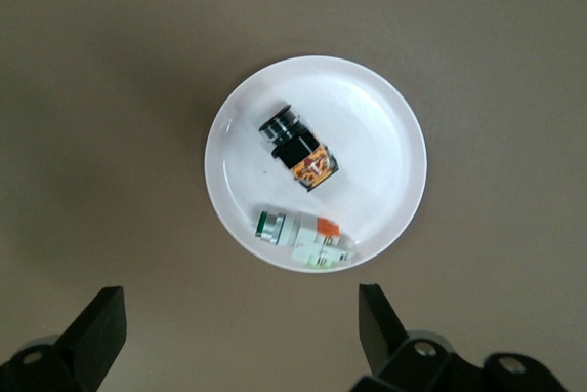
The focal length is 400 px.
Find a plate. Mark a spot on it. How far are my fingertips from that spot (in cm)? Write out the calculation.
Where the fingertips would meet: pixel (241, 291), depth ≈ 16.4 cm
Plate: pixel (345, 104), depth ≈ 33.3 cm
Forward = object depth - fingertip depth = 33.3 - 16.4 = 16.9 cm
Right of the fingertips ≈ 7.6 cm
Down from the fingertips ≈ -9.6 cm
Total distance = sqrt(forward^2 + right^2 + down^2) = sqrt(16.9^2 + 7.6^2 + (-9.6)^2) = 20.9 cm
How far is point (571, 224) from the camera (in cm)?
33.4
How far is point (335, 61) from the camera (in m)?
0.318
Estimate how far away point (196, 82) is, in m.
0.347
